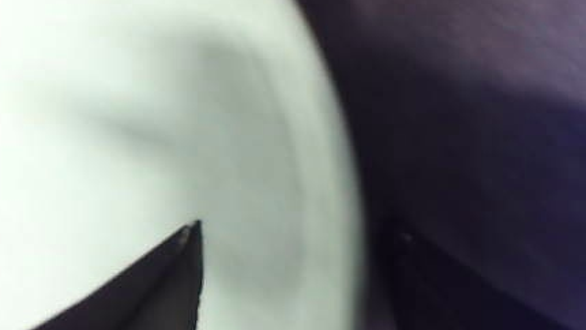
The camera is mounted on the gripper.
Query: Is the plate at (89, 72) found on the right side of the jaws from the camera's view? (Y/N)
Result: N
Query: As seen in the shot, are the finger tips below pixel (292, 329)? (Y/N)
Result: N
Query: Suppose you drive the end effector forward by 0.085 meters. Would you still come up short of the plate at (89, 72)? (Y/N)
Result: N
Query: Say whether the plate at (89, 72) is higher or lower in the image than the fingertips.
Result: higher
